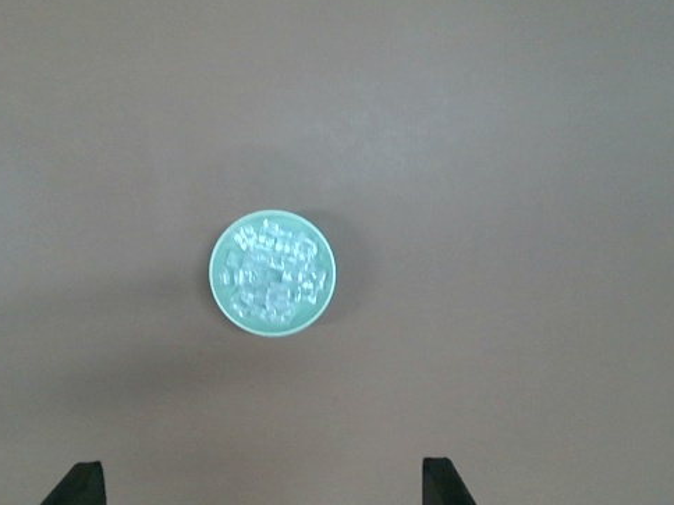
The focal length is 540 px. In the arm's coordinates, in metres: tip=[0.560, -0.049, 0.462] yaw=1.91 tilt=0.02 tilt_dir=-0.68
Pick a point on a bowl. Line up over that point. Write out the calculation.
Bowl: pixel (273, 271)
Going straight down, the gripper lands at: (292, 278)
Gap right in the picture ~ -0.021 m
Gap up in the picture ~ 0.007 m
Picture right, in the arm's axes = (cos(yaw), sin(yaw)) = (cos(1.91), sin(1.91)) = (-0.333, 0.943)
Picture up, in the arm's axes = (-sin(yaw), cos(yaw)) = (-0.943, -0.333)
Move = gap right * picture right + gap up * picture up = -0.021 * (-0.333, 0.943) + 0.007 * (-0.943, -0.333) = (0.000, -0.022) m
Goal = tip + move = (0.560, -0.049) + (0.000, -0.022) = (0.560, -0.071) m
Length of the move = sqrt(0.000**2 + (-0.022)**2) = 0.022 m
Lined up already (within 0.02 m)? 0.022 >= 0.02, so no
